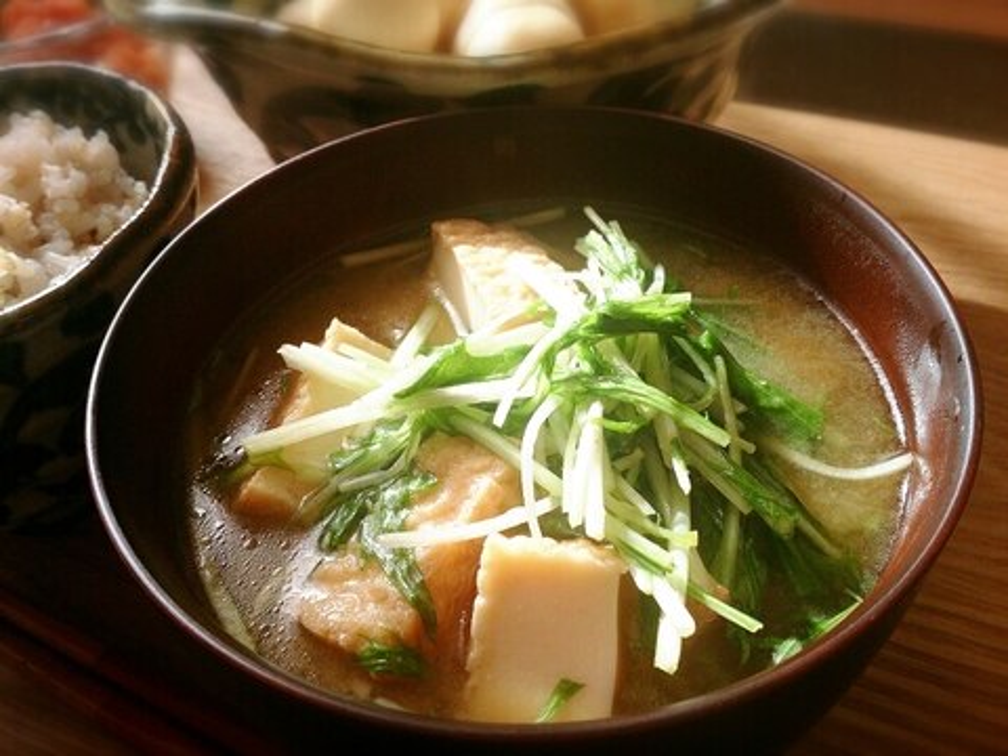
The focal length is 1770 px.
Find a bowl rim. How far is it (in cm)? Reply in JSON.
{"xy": [610, 723], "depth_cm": 22.0}
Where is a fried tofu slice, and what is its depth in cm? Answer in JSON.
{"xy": [444, 568], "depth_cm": 25.4}
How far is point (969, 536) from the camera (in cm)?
29.5
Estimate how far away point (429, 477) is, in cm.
26.7
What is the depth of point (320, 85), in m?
0.323
